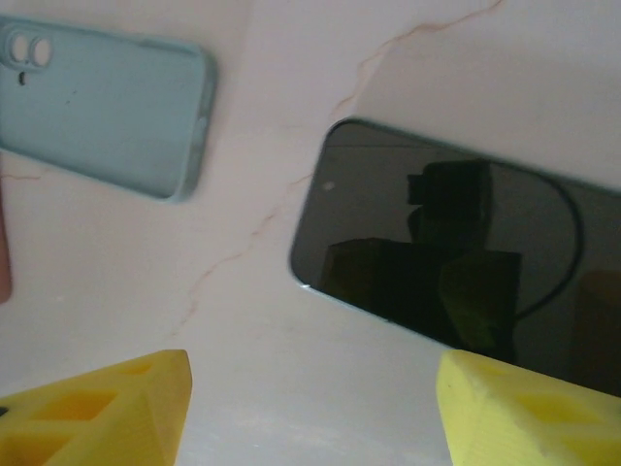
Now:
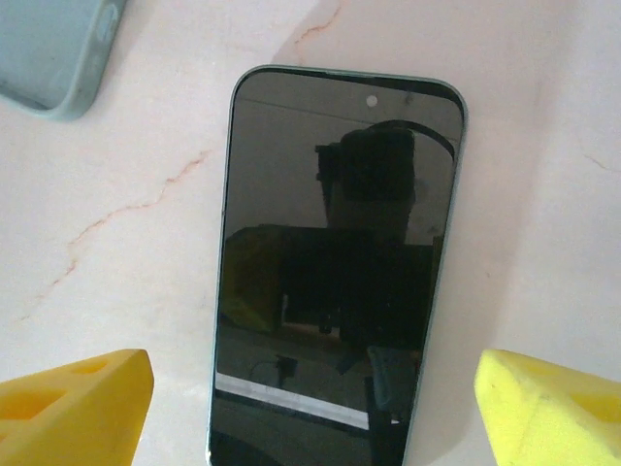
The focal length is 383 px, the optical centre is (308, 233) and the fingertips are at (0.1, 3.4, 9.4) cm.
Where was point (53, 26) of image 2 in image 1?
[167, 140]
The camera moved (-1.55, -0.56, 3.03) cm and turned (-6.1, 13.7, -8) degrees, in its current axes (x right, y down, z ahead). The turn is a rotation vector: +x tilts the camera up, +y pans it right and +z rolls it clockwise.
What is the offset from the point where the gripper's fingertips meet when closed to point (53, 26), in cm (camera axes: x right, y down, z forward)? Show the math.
Same point in image 1: (167, 140)
Lens distortion: small
Corrected for the turn = (167, 140) rotated by (6.1, -13.7, 8) degrees = (63, 51)
Disparity in y = 51 - 26 = 25 px
Pixels from centre = 51 - 233 = -182 px
Depth = (focal length · move down - pixels from centre · move ahead) / disparity = (383 · (-0.56) - (-182) · 3.03) / 25 = (-214.48 - (-551.46)) / 25 = 336.98 / 25 = 13.5 cm
Right of the camera ≈ -9.1 cm
Down from the camera ≈ -7.4 cm
From the fingertips = (right, down, depth) - fingertips = (-9.1, -7.4, 13.5) - (0.1, 3.4, 9.4) = (-9.2, -10.8, 4.1) cm
Between the fingers? no
